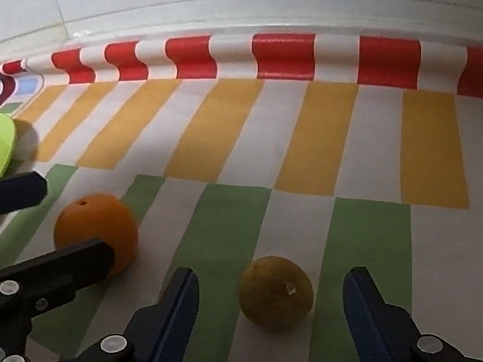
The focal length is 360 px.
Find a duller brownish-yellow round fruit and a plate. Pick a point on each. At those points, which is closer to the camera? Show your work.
Duller brownish-yellow round fruit: at (276, 294), depth ~ 12.2 cm
Plate: at (0, 151), depth ~ 22.2 cm
Depths: 12.2 < 22.2
Closer to the camera: duller brownish-yellow round fruit
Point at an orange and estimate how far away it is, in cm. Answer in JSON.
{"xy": [97, 229], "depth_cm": 14.1}
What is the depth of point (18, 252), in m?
0.172
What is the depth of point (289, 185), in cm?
18.8
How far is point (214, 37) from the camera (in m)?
0.248
